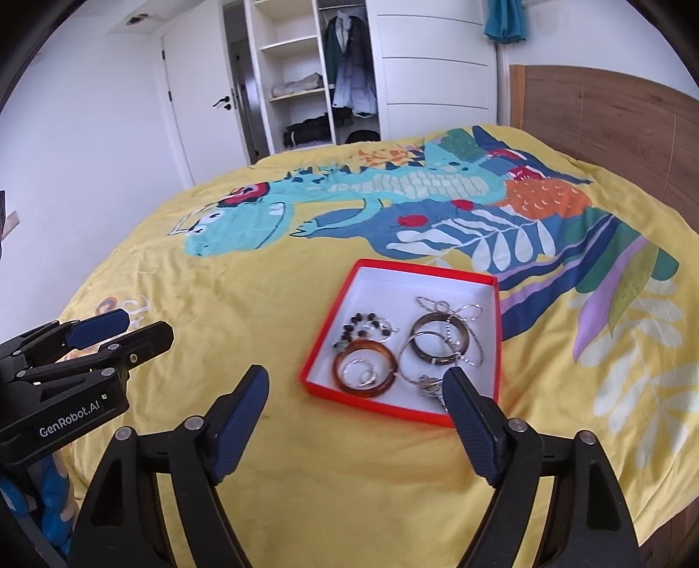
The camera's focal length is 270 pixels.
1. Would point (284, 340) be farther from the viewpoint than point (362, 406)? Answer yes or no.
yes
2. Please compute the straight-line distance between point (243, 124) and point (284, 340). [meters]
1.880
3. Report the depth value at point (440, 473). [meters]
0.204
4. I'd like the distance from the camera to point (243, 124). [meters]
1.511
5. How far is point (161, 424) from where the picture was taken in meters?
0.253
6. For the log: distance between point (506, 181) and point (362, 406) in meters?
0.684
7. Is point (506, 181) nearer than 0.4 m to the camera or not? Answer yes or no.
no
